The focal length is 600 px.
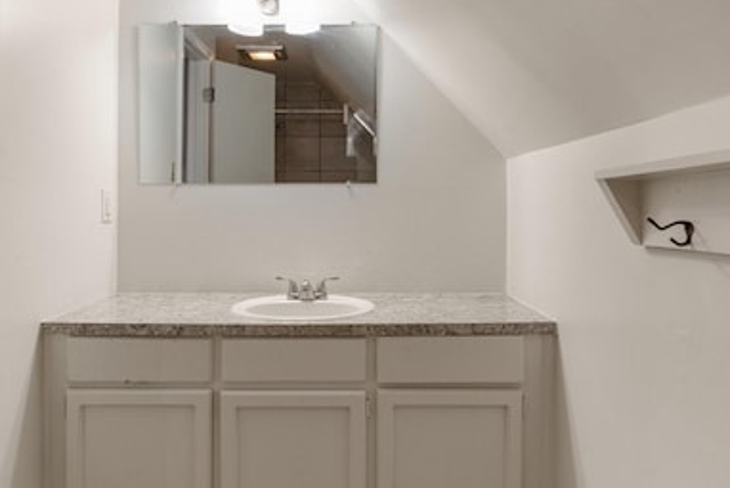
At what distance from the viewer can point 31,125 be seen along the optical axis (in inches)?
62.0

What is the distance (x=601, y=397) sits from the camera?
4.79 ft

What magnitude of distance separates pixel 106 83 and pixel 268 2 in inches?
26.5

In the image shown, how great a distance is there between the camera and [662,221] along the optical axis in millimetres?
1124

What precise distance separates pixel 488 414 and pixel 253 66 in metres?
1.48

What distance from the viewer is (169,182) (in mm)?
2232

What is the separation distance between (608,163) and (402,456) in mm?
1004

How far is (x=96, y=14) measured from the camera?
2009mm

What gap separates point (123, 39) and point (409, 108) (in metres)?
1.13

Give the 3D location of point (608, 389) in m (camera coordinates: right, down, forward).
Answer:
(0.56, 0.33, 1.41)

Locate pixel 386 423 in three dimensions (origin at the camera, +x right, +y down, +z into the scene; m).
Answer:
(0.06, 0.52, 1.77)

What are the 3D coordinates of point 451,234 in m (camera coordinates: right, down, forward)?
(0.33, -0.04, 2.29)

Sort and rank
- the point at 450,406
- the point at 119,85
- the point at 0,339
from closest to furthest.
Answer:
the point at 0,339, the point at 450,406, the point at 119,85

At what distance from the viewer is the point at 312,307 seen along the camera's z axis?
6.88 ft

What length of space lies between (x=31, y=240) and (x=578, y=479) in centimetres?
160

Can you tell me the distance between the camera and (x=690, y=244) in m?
1.03

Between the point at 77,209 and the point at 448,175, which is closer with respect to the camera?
the point at 77,209

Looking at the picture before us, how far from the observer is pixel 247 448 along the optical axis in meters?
1.75

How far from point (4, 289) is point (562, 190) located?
4.92 ft

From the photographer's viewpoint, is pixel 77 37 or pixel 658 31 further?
pixel 77 37

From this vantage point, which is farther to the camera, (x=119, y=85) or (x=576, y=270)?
(x=119, y=85)

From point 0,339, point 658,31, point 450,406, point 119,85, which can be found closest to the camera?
point 658,31

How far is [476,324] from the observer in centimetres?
177
